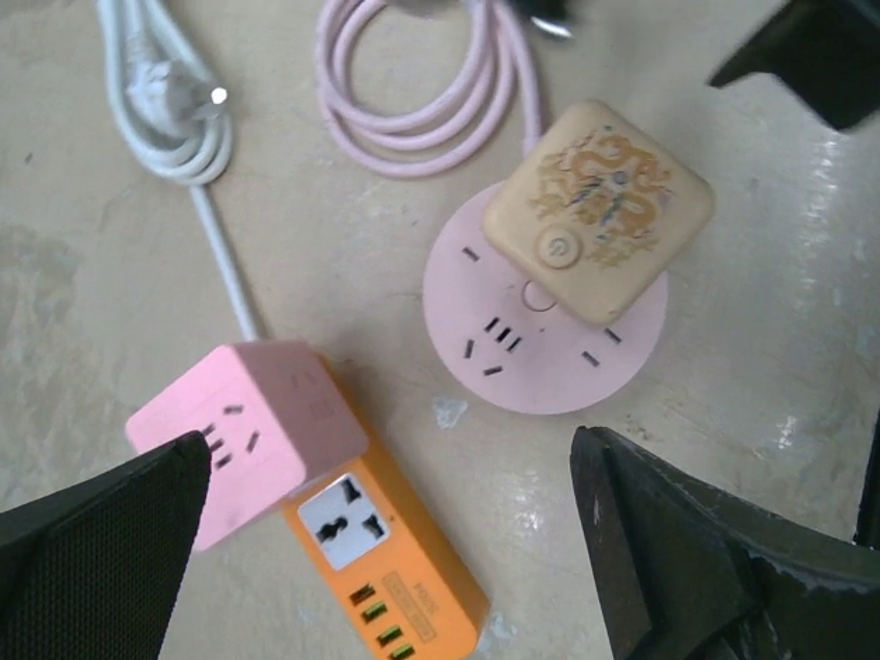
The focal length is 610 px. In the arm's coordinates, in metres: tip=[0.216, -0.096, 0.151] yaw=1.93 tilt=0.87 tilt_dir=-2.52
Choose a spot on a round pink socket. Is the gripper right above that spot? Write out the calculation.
Round pink socket: at (543, 364)
Where the gripper would land: (490, 395)
Error right in the picture ≈ 0.023 m
Error up in the picture ≈ 0.014 m
Picture right, in the arm's axes = (cos(yaw), sin(yaw)) = (cos(1.93), sin(1.93)) = (-0.352, 0.936)
Picture up, in the arm's axes = (-sin(yaw), cos(yaw)) = (-0.936, -0.352)
Move = error right · picture right + error up · picture up = 0.023 · (-0.352, 0.936) + 0.014 · (-0.936, -0.352) = (-0.021, 0.017) m
Target = tip + move = (0.216, -0.096) + (-0.021, 0.017) = (0.195, -0.079) m
Distance to move = √((-0.021)² + 0.017²) = 0.027 m
Lined up (within 0.02 m)? 0.027 ≥ 0.02, so no
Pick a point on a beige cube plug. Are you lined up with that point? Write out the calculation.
Beige cube plug: at (602, 207)
Where the gripper would land: (490, 395)
Error right in the picture ≈ 0.047 m
Error up in the picture ≈ 0.066 m
Picture right, in the arm's axes = (cos(yaw), sin(yaw)) = (cos(1.93), sin(1.93)) = (-0.352, 0.936)
Picture up, in the arm's axes = (-sin(yaw), cos(yaw)) = (-0.936, -0.352)
Move = error right · picture right + error up · picture up = 0.047 · (-0.352, 0.936) + 0.066 · (-0.936, -0.352) = (-0.078, 0.021) m
Target = tip + move = (0.216, -0.096) + (-0.078, 0.021) = (0.138, -0.075) m
Distance to move = √((-0.078)² + 0.021²) = 0.081 m
Lined up (within 0.02 m)? 0.081 ≥ 0.02, so no
